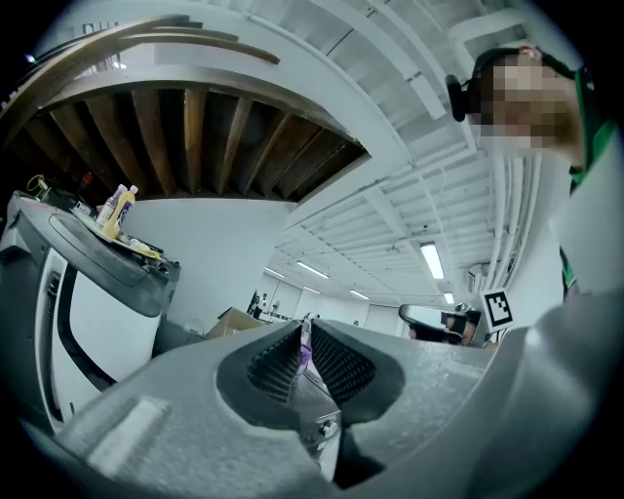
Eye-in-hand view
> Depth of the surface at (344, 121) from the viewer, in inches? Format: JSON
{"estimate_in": 33.4}
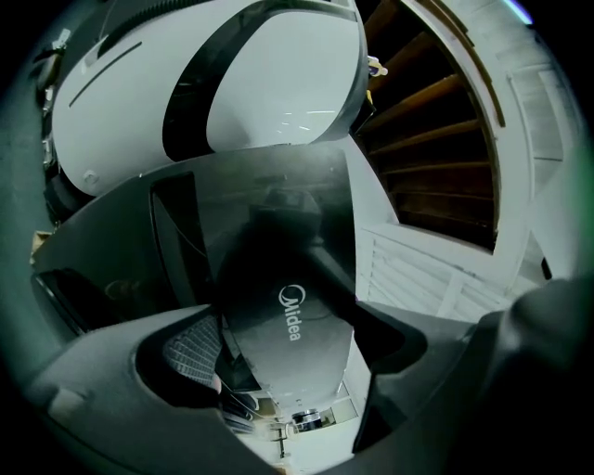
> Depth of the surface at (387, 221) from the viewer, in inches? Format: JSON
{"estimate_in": 69.9}
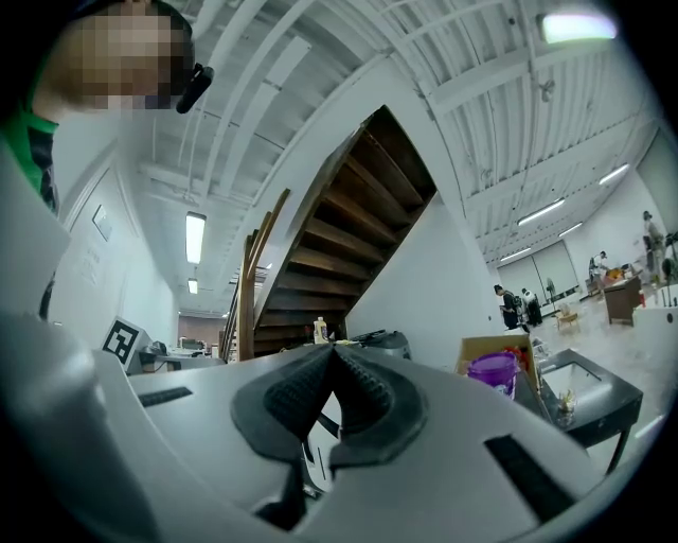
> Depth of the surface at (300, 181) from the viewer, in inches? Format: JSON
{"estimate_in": 48.8}
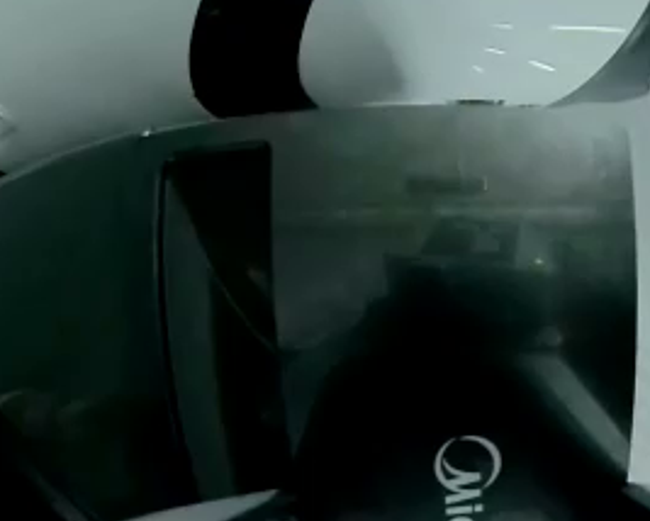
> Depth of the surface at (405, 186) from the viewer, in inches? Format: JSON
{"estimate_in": 2.6}
